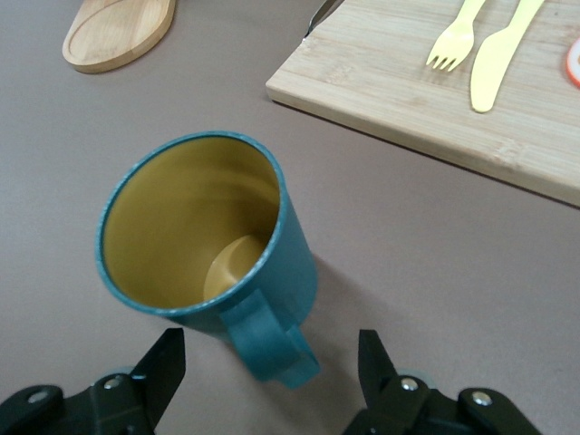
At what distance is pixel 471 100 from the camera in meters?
0.231

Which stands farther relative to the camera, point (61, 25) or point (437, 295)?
point (61, 25)

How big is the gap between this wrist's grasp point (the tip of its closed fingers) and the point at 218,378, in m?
0.056

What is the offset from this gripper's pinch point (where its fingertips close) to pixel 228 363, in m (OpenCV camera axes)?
(-0.027, 0.021, 0.040)

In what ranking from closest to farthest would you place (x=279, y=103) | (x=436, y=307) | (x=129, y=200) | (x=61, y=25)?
(x=129, y=200)
(x=436, y=307)
(x=279, y=103)
(x=61, y=25)

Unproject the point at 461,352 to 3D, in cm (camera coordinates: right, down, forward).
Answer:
(8.7, 6.7, 17.9)

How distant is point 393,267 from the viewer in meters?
0.208

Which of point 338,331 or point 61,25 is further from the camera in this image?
point 61,25

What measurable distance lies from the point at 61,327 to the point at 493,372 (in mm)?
269

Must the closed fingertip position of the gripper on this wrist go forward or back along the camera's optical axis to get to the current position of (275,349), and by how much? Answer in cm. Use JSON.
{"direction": "back", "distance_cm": 4.1}

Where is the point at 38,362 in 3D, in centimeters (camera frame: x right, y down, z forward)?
(-17.0, 9.4, 23.2)

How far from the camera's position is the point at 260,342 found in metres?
0.122

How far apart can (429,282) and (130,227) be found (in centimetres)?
16.1

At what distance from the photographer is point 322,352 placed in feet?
0.640

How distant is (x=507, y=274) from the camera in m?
0.192

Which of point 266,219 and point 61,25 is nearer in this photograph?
point 266,219

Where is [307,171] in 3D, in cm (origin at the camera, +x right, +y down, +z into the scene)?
(1.1, -3.6, 25.7)

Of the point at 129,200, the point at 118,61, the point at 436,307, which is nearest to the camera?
the point at 129,200

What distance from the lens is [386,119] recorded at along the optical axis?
24.3 centimetres

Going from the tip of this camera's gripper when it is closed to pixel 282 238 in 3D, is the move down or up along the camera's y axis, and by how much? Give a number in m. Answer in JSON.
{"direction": "up", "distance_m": 0.056}

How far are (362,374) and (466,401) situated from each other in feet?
0.176

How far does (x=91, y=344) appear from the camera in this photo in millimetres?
230

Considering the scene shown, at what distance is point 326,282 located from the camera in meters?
0.214

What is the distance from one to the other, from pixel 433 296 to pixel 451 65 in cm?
16.8

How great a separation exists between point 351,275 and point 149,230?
0.383 ft

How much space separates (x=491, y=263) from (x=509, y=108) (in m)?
0.104

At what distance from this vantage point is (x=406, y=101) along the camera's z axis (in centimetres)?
24.6
